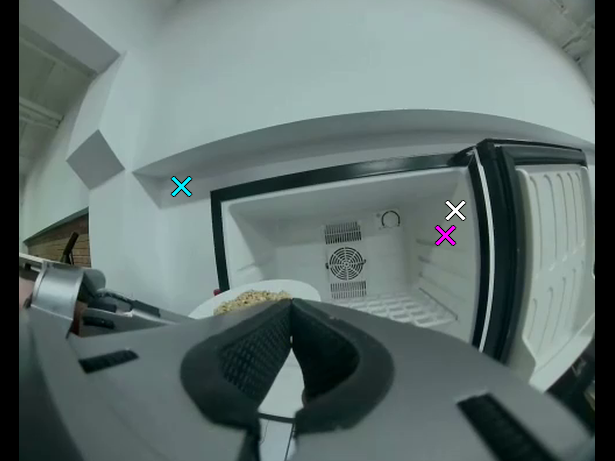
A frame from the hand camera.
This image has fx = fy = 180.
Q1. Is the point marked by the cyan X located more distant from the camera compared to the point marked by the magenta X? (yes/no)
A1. Yes

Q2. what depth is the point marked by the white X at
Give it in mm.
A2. 227 millimetres

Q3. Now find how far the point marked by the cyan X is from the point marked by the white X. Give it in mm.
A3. 900 millimetres

